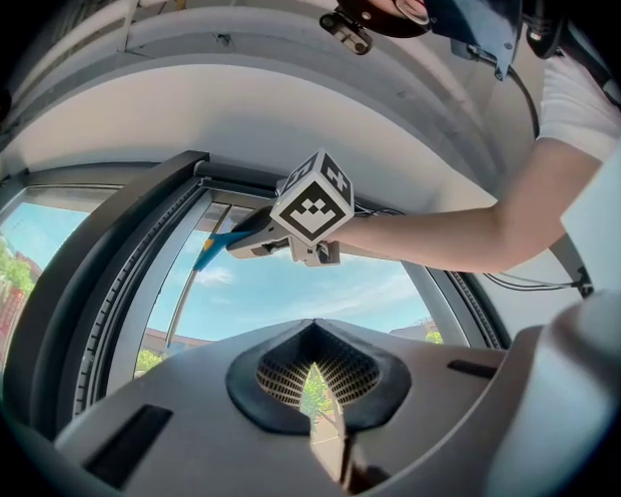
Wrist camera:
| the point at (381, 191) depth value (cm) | 51 |
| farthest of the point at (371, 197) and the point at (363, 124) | point at (371, 197) |
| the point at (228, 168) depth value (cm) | 31 |
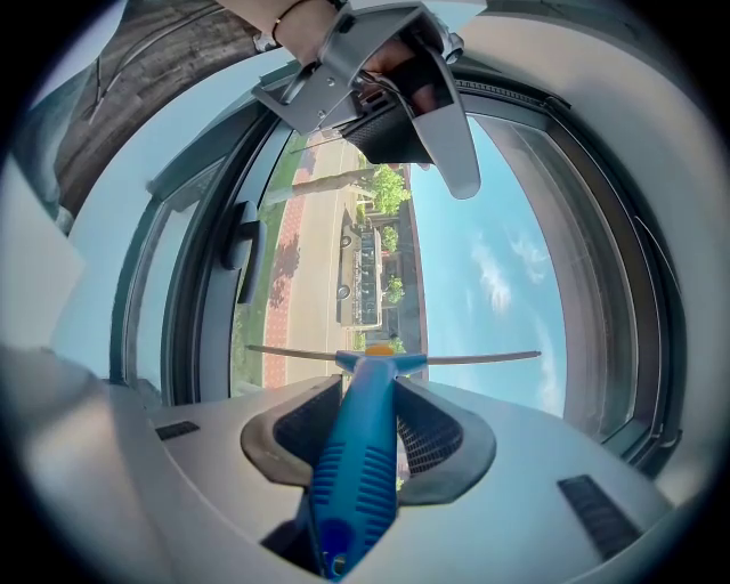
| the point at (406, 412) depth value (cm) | 8 |
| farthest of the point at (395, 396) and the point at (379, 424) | point at (395, 396) |
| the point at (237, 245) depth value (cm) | 22 |
